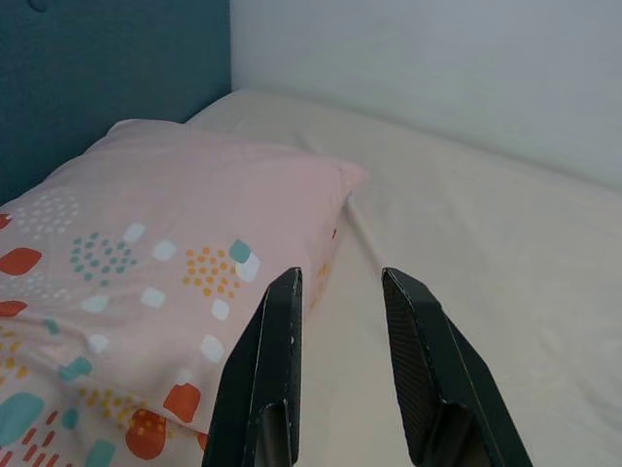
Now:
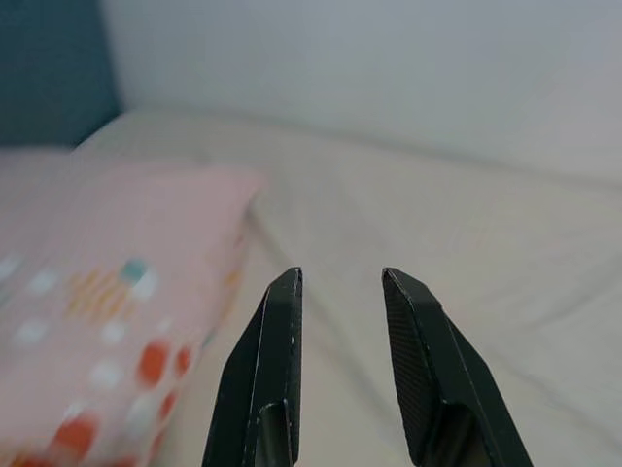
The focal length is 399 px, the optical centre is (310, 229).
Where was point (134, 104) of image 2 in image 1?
[242, 84]
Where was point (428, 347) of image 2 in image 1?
on the gripper
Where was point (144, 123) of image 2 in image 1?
[251, 103]
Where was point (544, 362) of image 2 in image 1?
out of view
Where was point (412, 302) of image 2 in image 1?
on the gripper
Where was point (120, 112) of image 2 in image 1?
[231, 90]
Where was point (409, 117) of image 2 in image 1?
[525, 123]
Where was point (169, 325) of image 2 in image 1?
hidden
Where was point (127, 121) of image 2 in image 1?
[236, 99]
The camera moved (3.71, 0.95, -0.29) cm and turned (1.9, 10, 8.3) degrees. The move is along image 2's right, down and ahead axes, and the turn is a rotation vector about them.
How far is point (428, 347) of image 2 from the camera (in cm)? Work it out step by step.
Match in image 1: it moves with the camera, so can't triangulate
Depth by eye: about 7.7 cm
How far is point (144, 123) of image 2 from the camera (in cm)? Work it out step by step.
Match in image 1: (251, 103)
Lens distortion: small
Without the rotation = (251, 103) rotated by (-1.9, -10, -8.3) degrees = (161, 127)
Disparity in x = 161 - 144 = 17 px
Pixels from centre = 161 - 310 = -149 px
Depth = (focal length * move right - pixels from centre * move ahead) / disparity = (399 * 3.71 - (-149) * (-0.29)) / 17 = (1480.29 - 43.21) / 17 = 1437.08 / 17 = 84.5 cm
